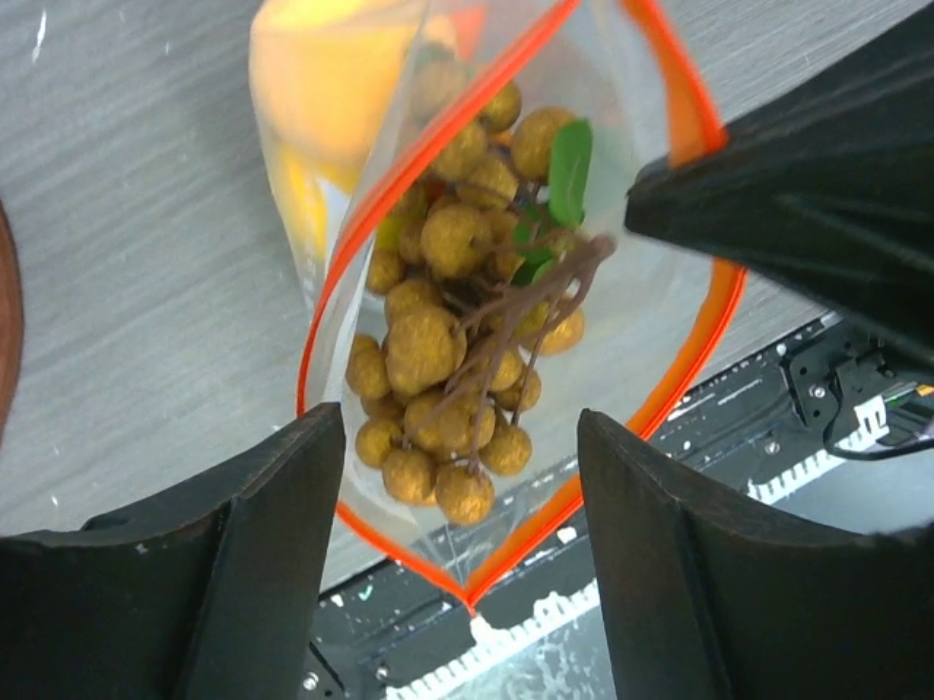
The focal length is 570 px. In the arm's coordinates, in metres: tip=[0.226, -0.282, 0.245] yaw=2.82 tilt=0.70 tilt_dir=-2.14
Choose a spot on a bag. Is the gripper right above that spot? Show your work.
Bag: at (458, 171)
Spot straight below the gripper: (427, 368)
Gap right in the image ≈ 0.014 m
Gap up in the image ≈ 0.069 m
Image right, in the arm's axes = (cos(yaw), sin(yaw)) = (cos(2.82), sin(2.82)) = (-0.949, 0.316)
Image up, in the arm's axes = (-sin(yaw), cos(yaw)) = (-0.316, -0.949)
Move = gap right · image right + gap up · image up = 0.014 · (-0.949, 0.316) + 0.069 · (-0.316, -0.949) = (-0.035, -0.061) m
Target = tip + move = (0.226, -0.282) + (-0.035, -0.061) = (0.191, -0.343) m
Distance to move = √((-0.035)² + (-0.061)²) = 0.070 m
Lined up (within 0.02 m)? 0.070 ≥ 0.02, so no
